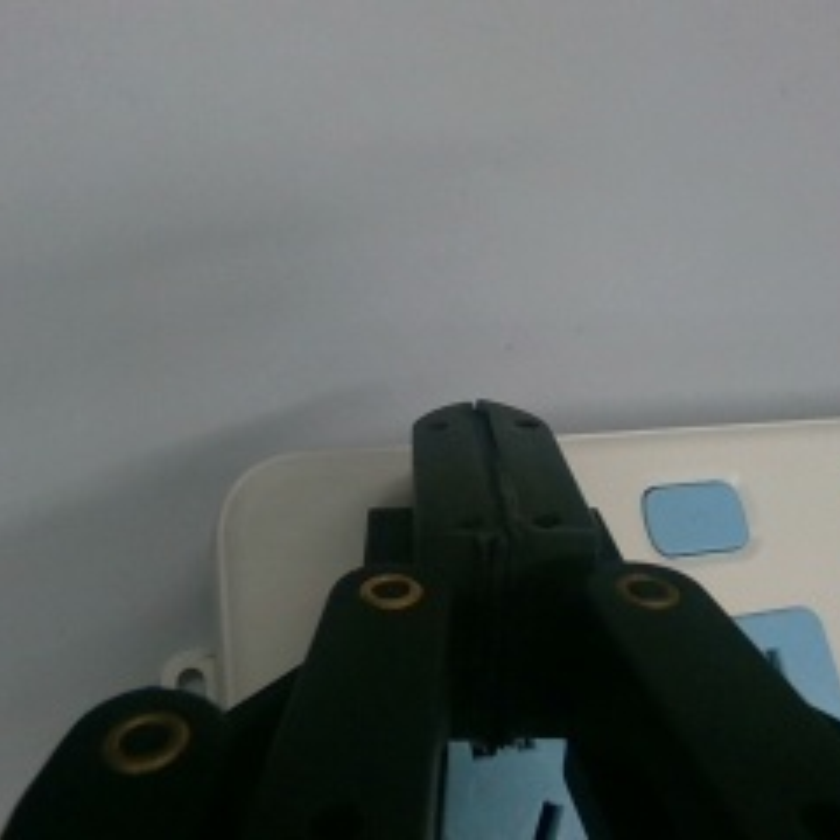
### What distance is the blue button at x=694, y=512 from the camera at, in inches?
4.8 inches

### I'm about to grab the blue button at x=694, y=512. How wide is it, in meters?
0.012 meters

